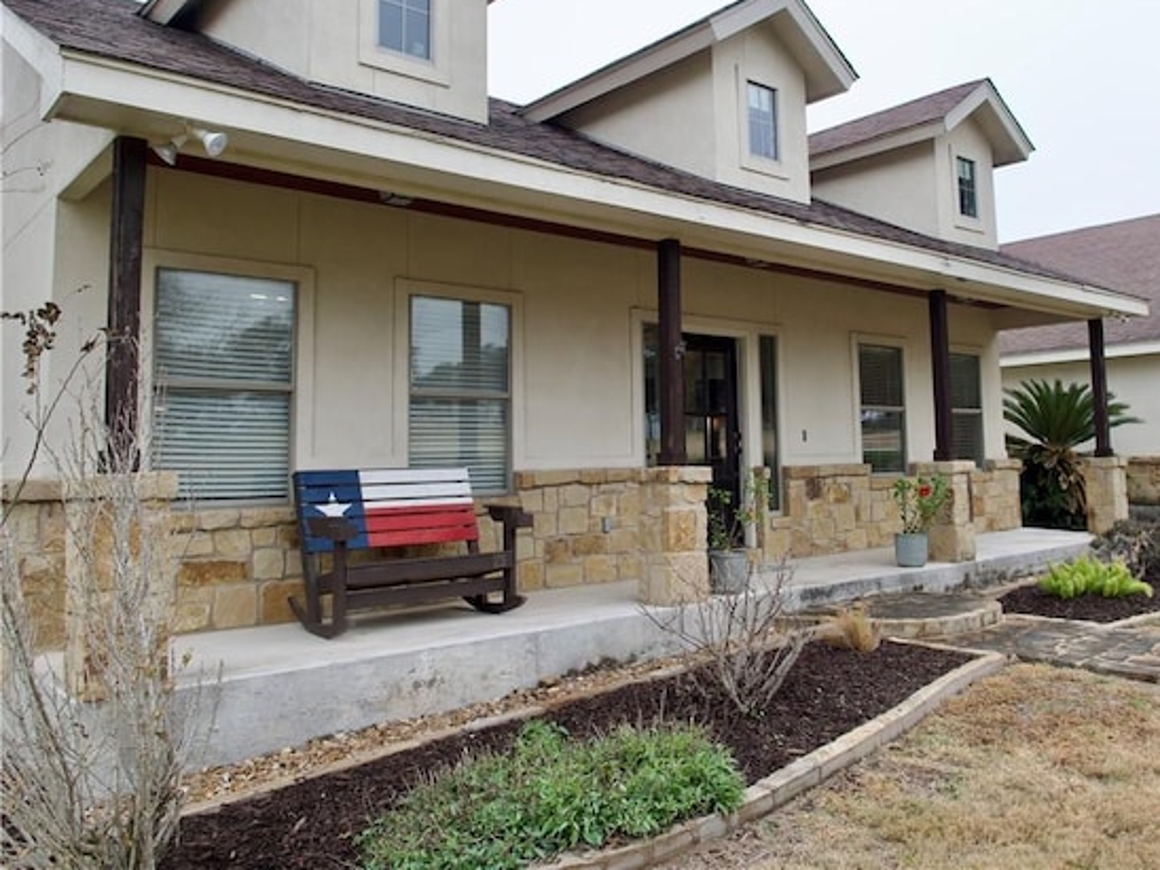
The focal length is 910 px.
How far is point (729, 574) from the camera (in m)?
6.906
